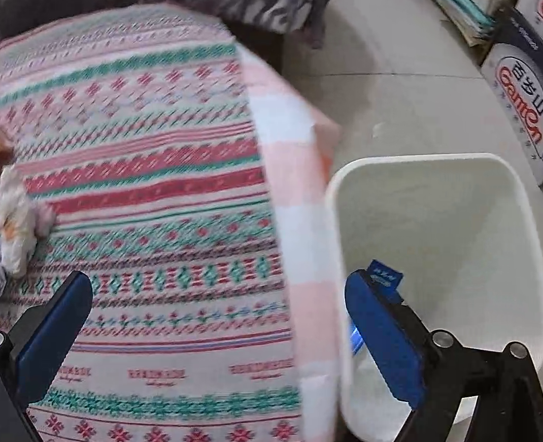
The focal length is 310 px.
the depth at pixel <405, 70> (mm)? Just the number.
640
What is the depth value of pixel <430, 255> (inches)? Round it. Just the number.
15
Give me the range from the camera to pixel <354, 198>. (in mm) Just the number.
254
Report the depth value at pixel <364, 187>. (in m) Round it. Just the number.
0.25
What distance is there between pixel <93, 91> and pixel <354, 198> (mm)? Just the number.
265
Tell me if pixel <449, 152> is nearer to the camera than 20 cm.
No
